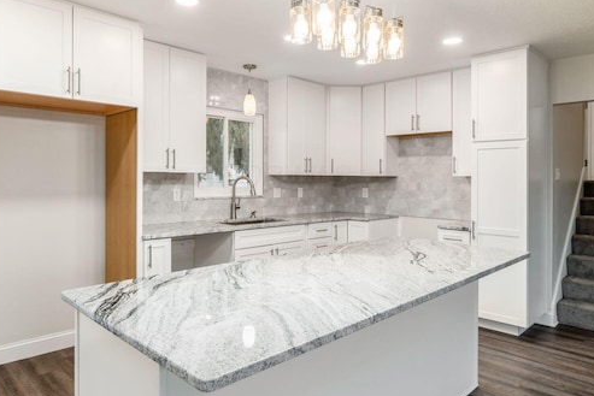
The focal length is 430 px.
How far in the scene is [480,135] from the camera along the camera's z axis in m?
3.88

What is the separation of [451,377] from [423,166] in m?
2.78

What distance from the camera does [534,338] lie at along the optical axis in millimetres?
3752

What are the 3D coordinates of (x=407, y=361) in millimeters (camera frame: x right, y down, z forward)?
(525, 779, 2142)

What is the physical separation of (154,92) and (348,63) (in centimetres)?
179

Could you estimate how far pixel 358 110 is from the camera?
5015 millimetres

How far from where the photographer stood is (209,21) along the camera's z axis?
2.89 meters

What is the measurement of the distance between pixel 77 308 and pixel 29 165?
6.69ft

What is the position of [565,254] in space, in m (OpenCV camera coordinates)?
(2.66, 0.55, 4.50)

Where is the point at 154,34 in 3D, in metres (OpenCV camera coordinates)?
(-1.08, -1.24, 3.16)

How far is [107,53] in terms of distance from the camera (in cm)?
274

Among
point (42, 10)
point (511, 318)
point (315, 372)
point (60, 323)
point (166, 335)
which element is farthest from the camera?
point (511, 318)

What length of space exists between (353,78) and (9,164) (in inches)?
131

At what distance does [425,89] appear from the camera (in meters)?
4.53

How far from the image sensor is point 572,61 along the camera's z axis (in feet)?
12.9

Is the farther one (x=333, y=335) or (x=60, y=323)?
(x=60, y=323)

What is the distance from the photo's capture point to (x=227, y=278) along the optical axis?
178cm

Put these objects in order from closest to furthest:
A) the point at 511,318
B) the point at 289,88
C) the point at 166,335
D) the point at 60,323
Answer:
1. the point at 166,335
2. the point at 60,323
3. the point at 511,318
4. the point at 289,88

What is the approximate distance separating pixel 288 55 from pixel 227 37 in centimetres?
68

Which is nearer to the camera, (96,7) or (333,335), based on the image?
(333,335)

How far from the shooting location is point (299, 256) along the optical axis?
222cm

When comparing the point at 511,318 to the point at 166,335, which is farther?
the point at 511,318

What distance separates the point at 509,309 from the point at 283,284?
9.46ft
